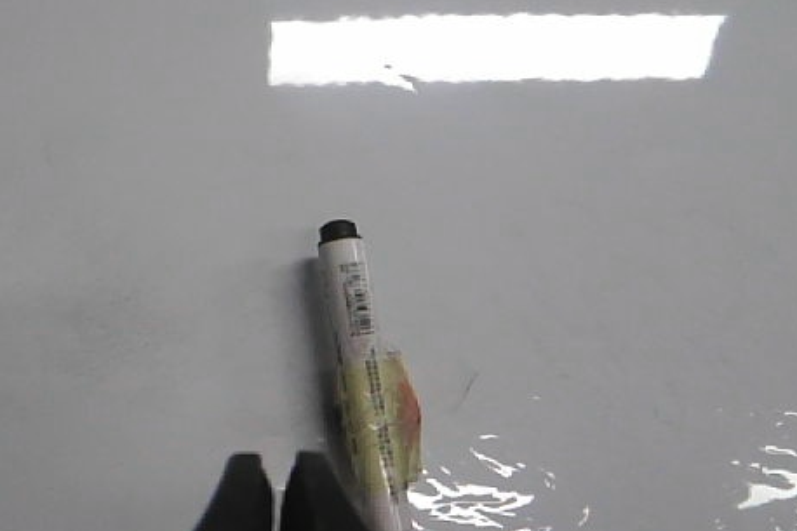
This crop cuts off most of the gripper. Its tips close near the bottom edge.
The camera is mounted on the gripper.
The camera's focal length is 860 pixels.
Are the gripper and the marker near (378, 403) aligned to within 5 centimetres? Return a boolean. False
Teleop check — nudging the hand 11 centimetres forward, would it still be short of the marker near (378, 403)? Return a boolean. True
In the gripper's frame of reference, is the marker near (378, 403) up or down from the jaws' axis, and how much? 6.8 centimetres down
